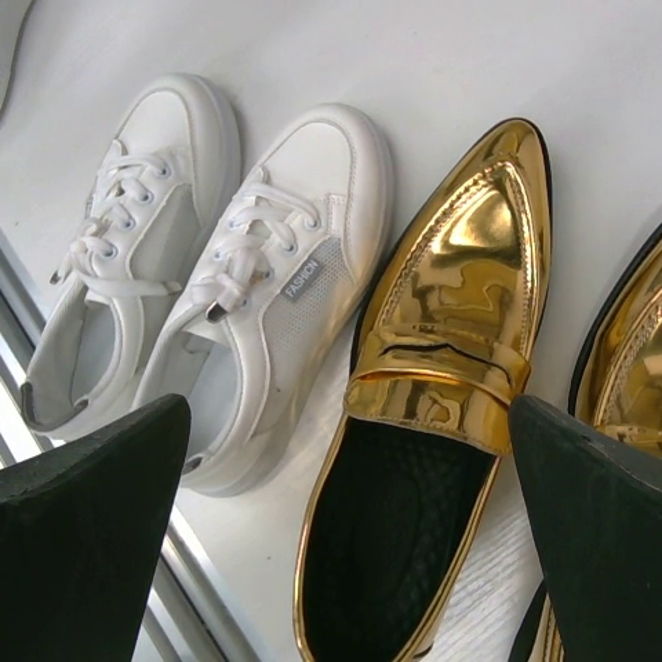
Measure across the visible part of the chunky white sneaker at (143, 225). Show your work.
Real size ~ 22.6 cm
Opposite edges: (44, 432), (211, 87)
Apparent size = sqrt((211 - 44)**2 + (432 - 87)**2) = 383 px
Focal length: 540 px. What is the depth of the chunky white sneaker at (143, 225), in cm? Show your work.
Depth = focal length * real size / apparent size = 540 * 22.6 / 383 = 31.9 cm
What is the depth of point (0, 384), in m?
0.382
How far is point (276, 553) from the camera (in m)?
0.324
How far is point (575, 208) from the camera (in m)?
0.311
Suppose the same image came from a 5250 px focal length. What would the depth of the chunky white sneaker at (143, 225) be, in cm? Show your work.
Depth = focal length * real size / apparent size = 5250 * 22.6 / 383 = 309.8 cm
